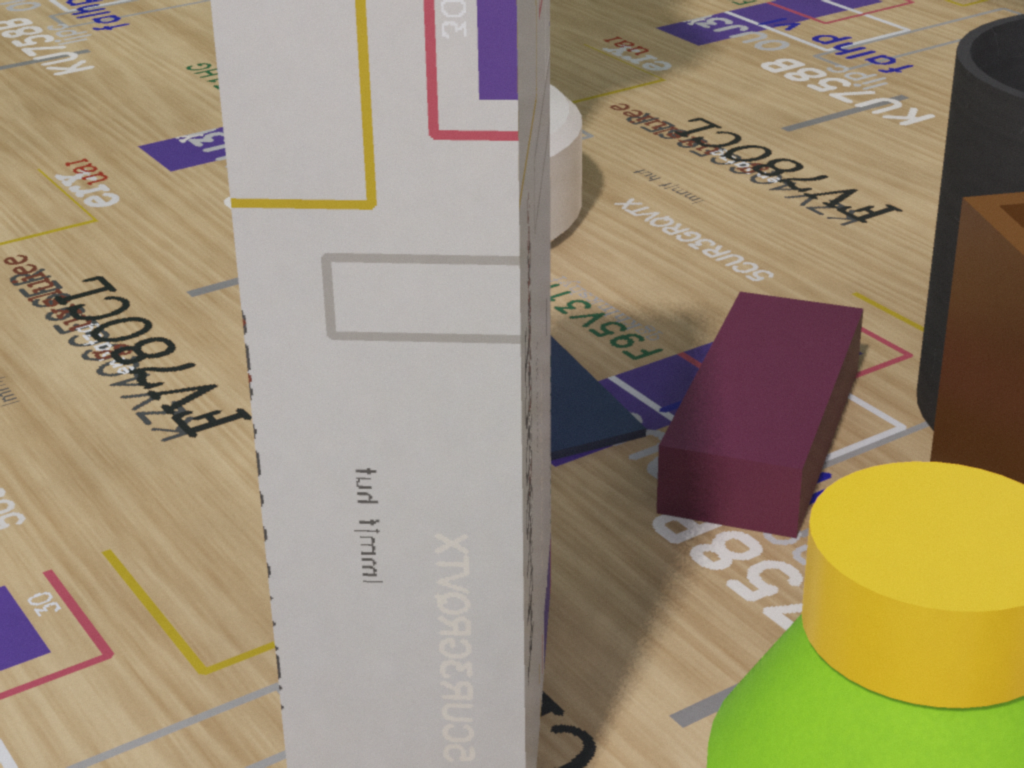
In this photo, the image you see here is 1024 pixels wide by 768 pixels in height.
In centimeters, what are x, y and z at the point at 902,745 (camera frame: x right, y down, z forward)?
(4.3, 4.0, 19.2)

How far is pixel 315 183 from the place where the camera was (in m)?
0.237

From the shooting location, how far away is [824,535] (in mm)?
196

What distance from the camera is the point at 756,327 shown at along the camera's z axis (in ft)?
1.449

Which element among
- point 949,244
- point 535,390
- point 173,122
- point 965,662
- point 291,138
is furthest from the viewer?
point 173,122

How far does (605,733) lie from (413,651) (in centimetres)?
7.3

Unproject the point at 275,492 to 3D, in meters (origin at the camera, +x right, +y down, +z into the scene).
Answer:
(-0.036, 0.016, 0.262)

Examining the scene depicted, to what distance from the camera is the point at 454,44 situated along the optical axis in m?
0.226

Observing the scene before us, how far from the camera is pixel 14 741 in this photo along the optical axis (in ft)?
1.099

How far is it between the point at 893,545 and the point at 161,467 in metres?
0.261

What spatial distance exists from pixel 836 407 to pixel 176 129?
29.5 cm

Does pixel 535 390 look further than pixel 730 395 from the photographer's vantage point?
No

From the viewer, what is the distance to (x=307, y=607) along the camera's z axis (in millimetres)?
273

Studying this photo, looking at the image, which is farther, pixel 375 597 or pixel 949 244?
pixel 949 244

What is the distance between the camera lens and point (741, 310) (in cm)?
45.0

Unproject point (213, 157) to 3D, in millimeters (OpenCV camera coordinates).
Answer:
(-103, -78, 597)

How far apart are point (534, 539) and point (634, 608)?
0.251 ft

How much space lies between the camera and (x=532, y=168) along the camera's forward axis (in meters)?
0.268

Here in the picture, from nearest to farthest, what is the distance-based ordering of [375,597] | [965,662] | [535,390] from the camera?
[965,662], [375,597], [535,390]

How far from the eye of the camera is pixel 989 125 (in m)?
0.385

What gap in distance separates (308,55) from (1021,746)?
123 millimetres

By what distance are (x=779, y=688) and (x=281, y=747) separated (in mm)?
152
